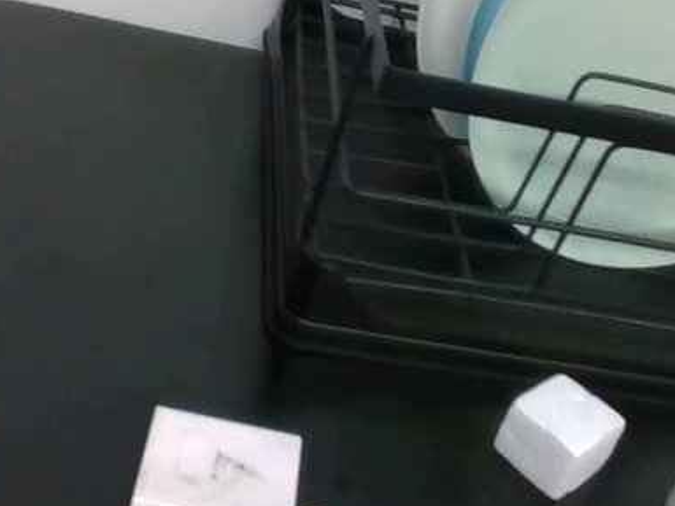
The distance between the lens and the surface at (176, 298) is 45 cm.
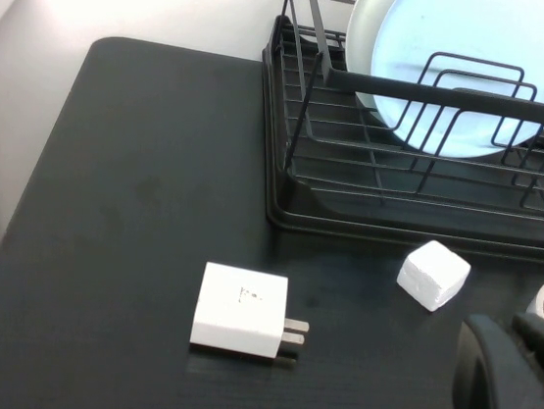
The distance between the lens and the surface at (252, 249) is 42 cm.
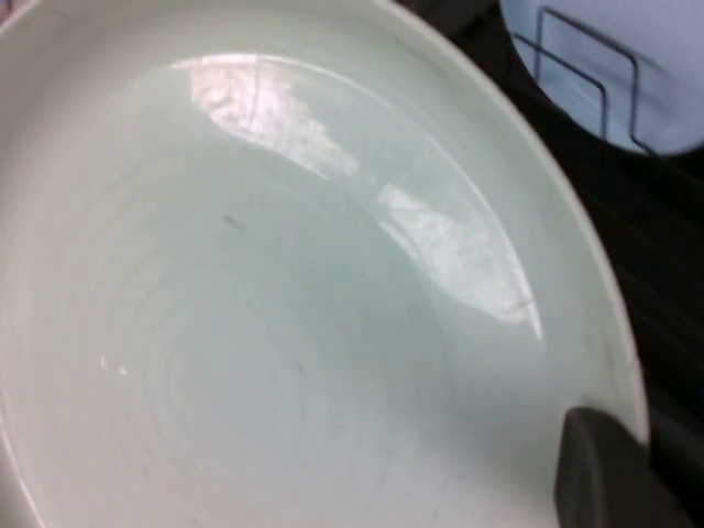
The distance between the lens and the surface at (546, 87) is 52 cm.
